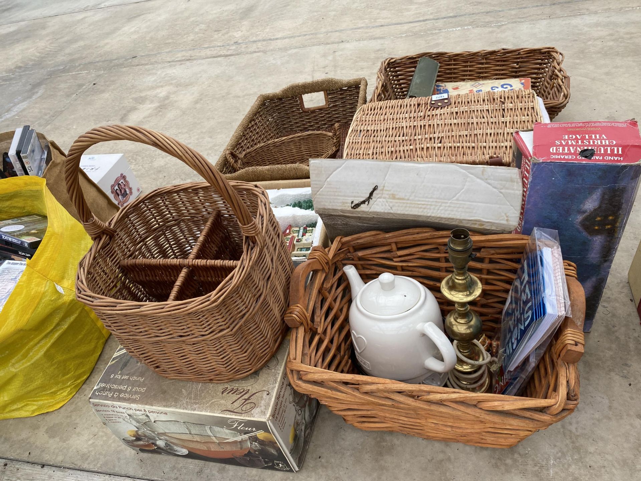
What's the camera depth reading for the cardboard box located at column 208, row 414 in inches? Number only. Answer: 36.7
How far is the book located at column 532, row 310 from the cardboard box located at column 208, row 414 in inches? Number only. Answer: 19.8
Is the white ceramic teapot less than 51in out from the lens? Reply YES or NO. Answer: YES
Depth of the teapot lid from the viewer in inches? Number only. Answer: 35.3
